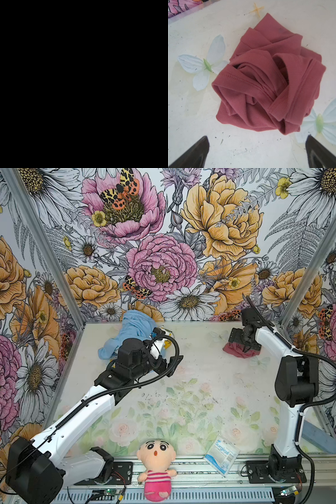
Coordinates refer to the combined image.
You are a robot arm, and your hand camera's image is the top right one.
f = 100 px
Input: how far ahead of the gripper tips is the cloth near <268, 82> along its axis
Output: I'd say 55 mm.
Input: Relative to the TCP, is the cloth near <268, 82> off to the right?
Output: Yes.
